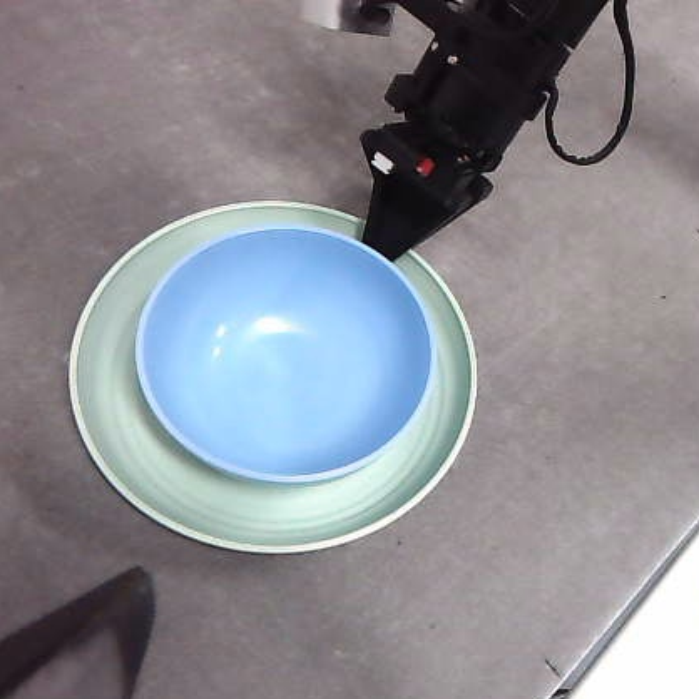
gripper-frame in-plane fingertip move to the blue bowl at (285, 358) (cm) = left: 8.5, then down: 5.3
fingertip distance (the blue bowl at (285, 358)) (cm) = 31.3
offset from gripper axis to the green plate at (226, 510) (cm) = left: 10.1, then down: 10.3
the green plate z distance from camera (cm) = 35.9
